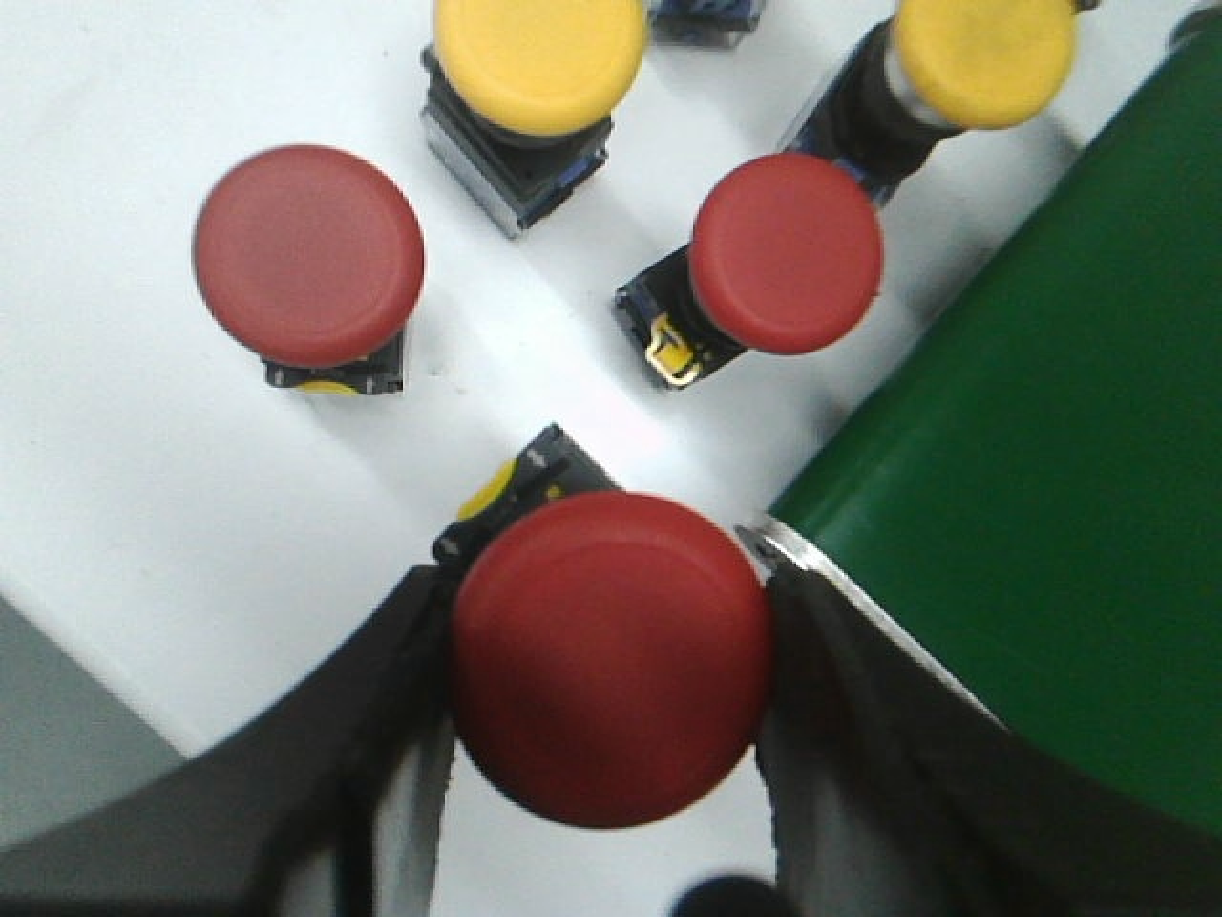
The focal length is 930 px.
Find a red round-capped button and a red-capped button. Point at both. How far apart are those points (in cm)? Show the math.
Red round-capped button: pixel (308, 237), depth ≈ 16.2 cm
Red-capped button: pixel (787, 237), depth ≈ 17.7 cm
Offset across the image ≈ 8.6 cm
Depth offset = 17.7 − 16.2 = 1.5 cm
Total distance = √(offset across the image² + depth offset²) = √(8.6² + 1.5²) = 8.7 cm
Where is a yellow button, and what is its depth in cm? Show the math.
Pixel: (545, 67)
Edge pixels: (442, 67), (636, 67)
Size in the image = 636 − 442 = 194 px
Physical size ≈ 3.5 cm
Distance = focal length × physical size ÷ size in the image = 930 × 3.5 ÷ 194 = 16.8 cm
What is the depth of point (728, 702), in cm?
11.2
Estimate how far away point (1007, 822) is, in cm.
6.6
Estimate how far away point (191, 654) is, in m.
0.224
